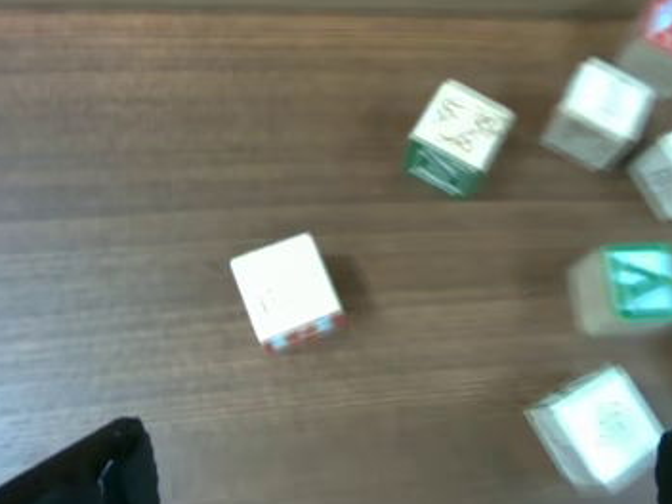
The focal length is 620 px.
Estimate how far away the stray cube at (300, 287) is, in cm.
20.2
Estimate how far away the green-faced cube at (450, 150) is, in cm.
24.7
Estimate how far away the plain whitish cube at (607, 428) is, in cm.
22.0
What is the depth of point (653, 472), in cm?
23.5
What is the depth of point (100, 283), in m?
0.231
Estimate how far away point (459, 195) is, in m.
0.263
